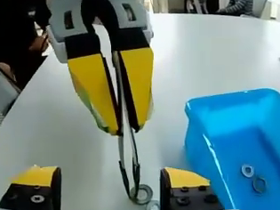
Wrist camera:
Verify: the loose washer seen at (140, 194) has smaller depth from the camera than the spot at pixel (254, 78). Answer yes or no. -> yes
Along the viewing direction, how far away is the spot at pixel (118, 182)? Round it. -> 16cm
which one is more distant the spot at pixel (188, 73) or the spot at pixel (84, 52) -> the spot at pixel (188, 73)
What is the Euclidean distance between the spot at pixel (84, 52) and the loose washer seen at (140, 194)? Round it. -> 12cm
What's the depth of the spot at pixel (140, 45) in this frame? Round it. -> 11cm
Which one is deeper in the image, the spot at pixel (252, 167) or the spot at pixel (226, 74)? -> the spot at pixel (226, 74)
Using depth, how far is the spot at pixel (254, 78) from the spot at pixel (252, 167)? Round it. -> 20cm
